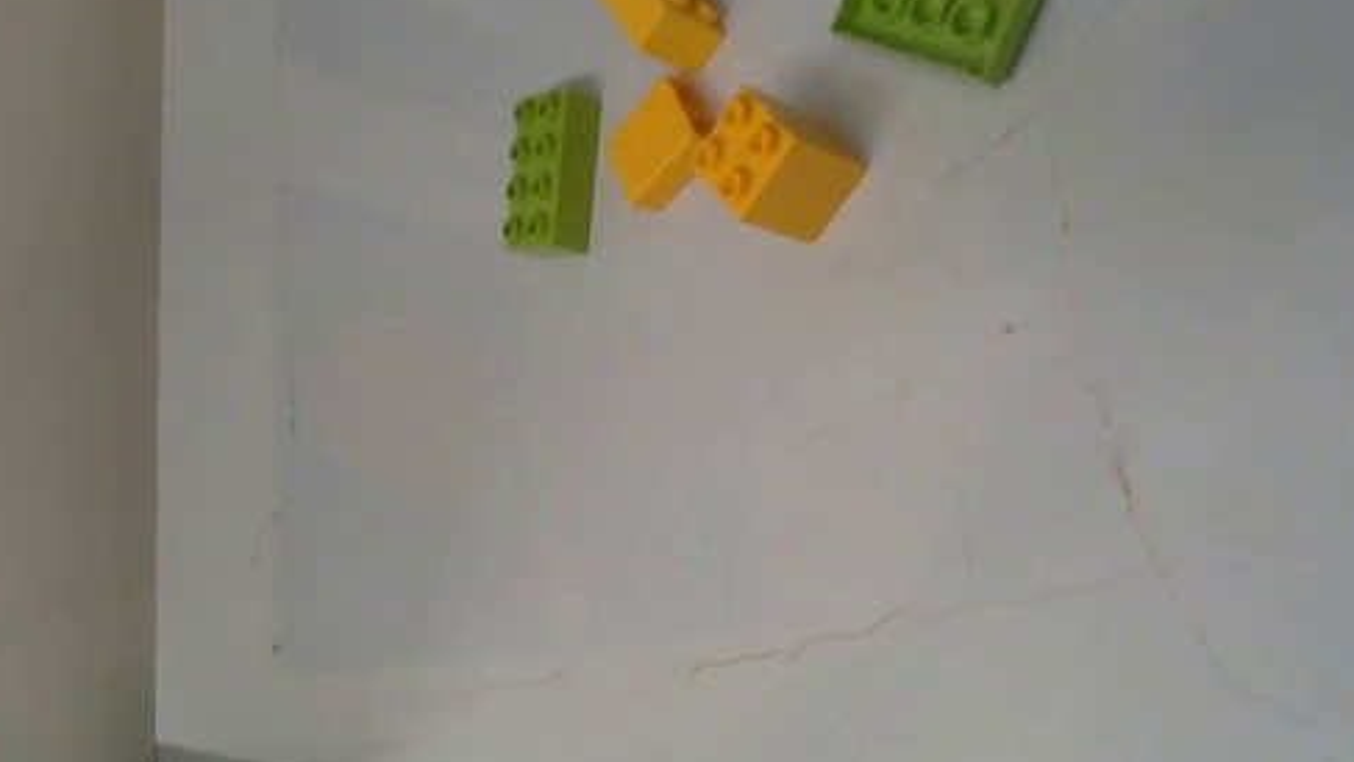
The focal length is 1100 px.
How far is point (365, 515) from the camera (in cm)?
55.8
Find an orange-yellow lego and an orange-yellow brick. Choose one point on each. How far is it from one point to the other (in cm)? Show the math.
Orange-yellow lego: at (777, 162), depth ≈ 33.0 cm
Orange-yellow brick: at (657, 134), depth ≈ 40.0 cm
Difference across the image ≈ 5.0 cm
Depth difference = 40.0 − 33.0 = 7.0 cm
Total distance = √(difference across the image² + depth difference²) = √(5.0² + 7.0²) = 8.6 cm
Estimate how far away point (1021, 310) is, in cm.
31.5
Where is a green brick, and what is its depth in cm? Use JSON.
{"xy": [955, 9], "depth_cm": 32.1}
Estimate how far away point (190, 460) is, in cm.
71.4
